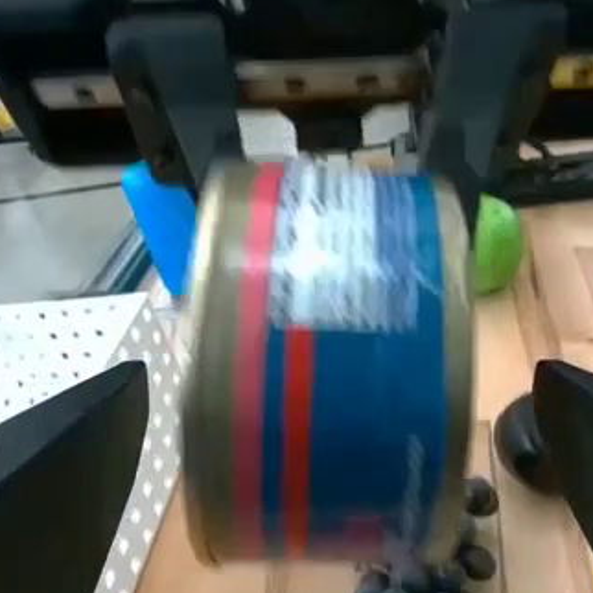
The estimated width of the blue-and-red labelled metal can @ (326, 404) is 42 millimetres.
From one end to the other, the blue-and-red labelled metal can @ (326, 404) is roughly 67 millimetres.
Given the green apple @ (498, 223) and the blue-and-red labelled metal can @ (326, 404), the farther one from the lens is the green apple.
